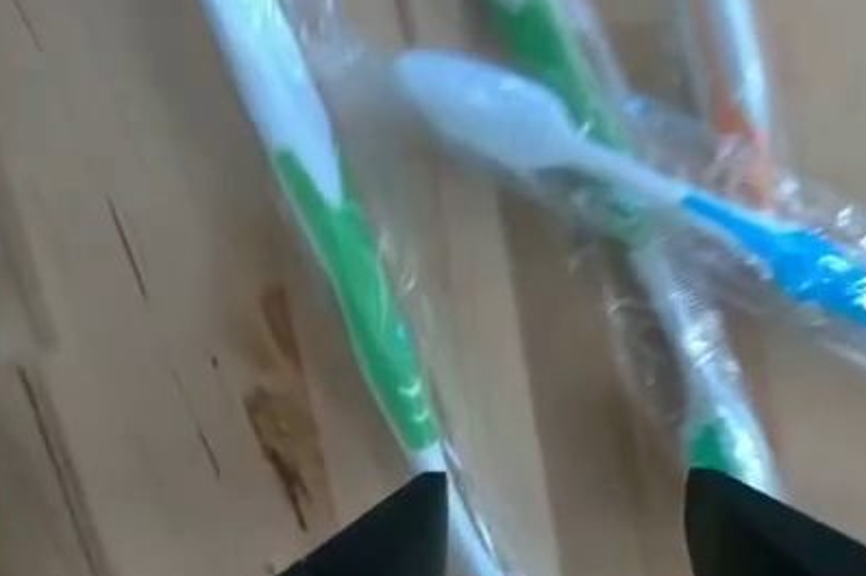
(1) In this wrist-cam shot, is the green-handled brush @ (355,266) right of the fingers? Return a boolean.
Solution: false
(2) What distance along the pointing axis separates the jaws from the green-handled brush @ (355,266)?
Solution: I'd say 3.6 cm.
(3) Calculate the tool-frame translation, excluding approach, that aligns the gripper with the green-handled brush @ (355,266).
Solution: Move 4.0 cm to the left and 2.8 cm up.
